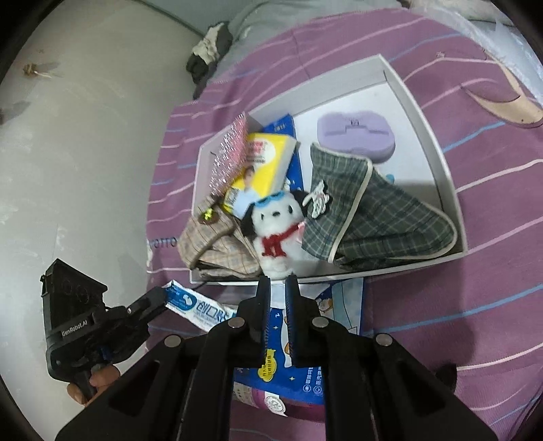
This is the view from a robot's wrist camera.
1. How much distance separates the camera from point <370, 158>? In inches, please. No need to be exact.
about 6 in
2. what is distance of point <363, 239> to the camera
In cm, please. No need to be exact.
about 11 cm
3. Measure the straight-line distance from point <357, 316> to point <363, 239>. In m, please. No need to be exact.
about 0.06 m
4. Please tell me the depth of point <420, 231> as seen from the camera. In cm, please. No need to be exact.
about 9 cm
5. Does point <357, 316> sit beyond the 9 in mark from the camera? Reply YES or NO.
NO
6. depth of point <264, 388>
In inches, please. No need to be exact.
about 5 in
